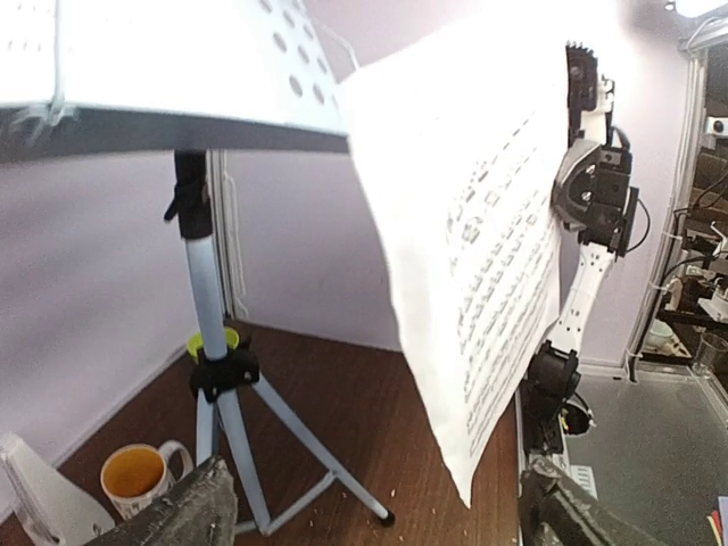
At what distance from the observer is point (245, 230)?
895 mm

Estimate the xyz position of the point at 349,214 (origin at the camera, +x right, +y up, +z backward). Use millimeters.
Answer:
(-51, 150, -813)

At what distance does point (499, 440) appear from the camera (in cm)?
58.8

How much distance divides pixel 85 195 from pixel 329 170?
0.488m

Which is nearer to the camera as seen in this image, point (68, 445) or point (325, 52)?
point (68, 445)

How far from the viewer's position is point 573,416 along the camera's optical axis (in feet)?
2.050

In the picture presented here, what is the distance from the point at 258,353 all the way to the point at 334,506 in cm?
42.0

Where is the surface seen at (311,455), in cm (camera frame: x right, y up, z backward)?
(-9.7, -26.7, -55.2)

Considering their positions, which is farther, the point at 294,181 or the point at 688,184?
the point at 294,181

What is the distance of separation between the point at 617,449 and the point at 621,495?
10.5 centimetres

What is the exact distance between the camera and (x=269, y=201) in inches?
33.53

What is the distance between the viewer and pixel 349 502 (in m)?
0.475

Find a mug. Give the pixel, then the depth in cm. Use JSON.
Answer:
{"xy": [137, 478], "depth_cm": 38.1}

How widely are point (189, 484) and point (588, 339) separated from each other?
867 mm

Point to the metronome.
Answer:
(29, 506)

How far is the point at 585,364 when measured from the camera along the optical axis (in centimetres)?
76.8

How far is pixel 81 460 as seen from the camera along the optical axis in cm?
46.2

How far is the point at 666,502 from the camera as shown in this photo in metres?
0.417

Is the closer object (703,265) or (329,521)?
(329,521)
